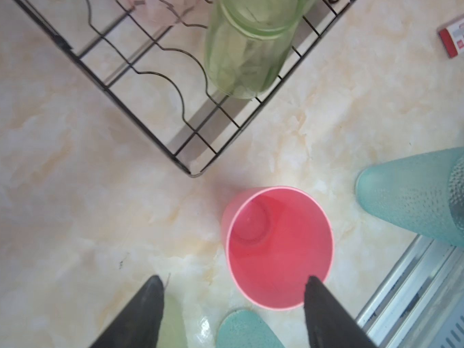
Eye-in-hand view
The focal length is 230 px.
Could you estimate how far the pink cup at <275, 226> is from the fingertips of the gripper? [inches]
About 6.5 inches
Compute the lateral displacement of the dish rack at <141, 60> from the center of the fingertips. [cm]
Left 9.6 centimetres
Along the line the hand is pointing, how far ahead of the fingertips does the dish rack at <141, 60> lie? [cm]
About 21.2 centimetres
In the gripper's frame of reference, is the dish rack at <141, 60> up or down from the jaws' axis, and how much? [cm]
Up 6.6 centimetres
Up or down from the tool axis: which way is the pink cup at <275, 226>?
Down
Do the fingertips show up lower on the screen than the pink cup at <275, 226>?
Yes
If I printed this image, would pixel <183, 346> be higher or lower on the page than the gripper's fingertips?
Lower
